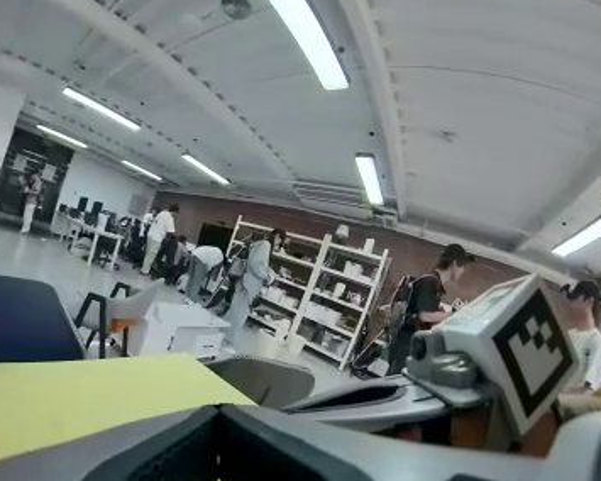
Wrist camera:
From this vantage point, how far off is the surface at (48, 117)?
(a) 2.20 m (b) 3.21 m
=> (b)
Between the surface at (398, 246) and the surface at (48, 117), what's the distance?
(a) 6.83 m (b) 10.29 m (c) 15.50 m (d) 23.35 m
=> (a)
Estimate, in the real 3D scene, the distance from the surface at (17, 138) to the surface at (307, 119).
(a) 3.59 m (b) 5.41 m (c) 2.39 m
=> (b)
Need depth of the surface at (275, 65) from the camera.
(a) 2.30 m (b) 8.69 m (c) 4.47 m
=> (a)
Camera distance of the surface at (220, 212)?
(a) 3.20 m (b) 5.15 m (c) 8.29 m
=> (b)
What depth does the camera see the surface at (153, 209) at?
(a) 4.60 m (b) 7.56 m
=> (a)
